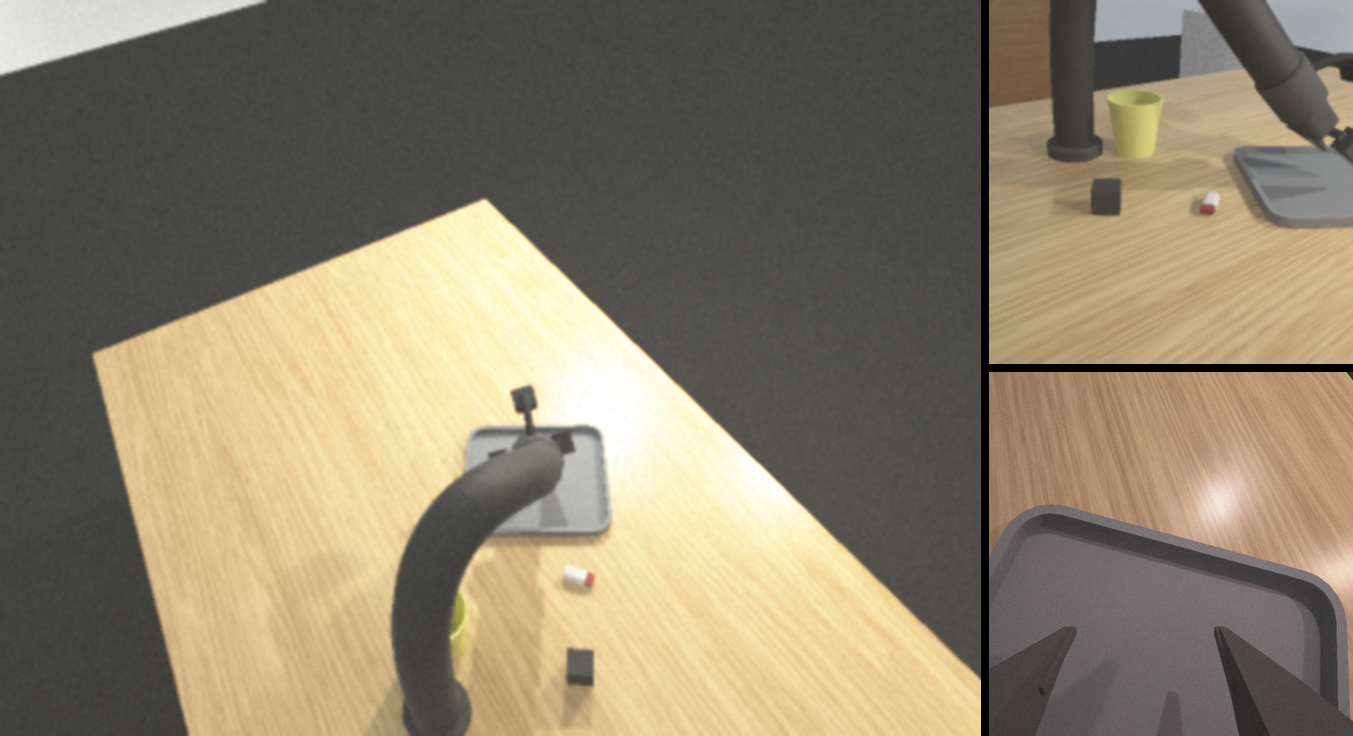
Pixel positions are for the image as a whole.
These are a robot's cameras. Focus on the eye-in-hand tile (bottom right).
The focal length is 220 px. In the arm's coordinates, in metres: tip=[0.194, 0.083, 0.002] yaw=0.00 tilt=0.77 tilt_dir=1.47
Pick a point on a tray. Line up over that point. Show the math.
Tray: at (1137, 628)
Going straight down, the gripper lands at: (1144, 631)
Error right in the picture ≈ -0.004 m
Error up in the picture ≈ 0.002 m
Picture right, in the arm's axes = (cos(yaw), sin(yaw)) = (cos(0.00), sin(0.00)) = (1.000, 0.000)
Picture up, in the arm's axes = (-sin(yaw), cos(yaw)) = (0.000, 1.000)
Move = error right × picture right + error up × picture up = -0.004 × (1.000, 0.000) + 0.002 × (0.000, 1.000) = (-0.004, 0.002) m
New position = tip + move = (0.194, 0.083) + (-0.004, 0.002) = (0.190, 0.085) m
Distance to move = √((-0.004)² + 0.002²) = 0.004 m
Lined up to begin with (within 0.02 m)? 0.004 < 0.02, so yes
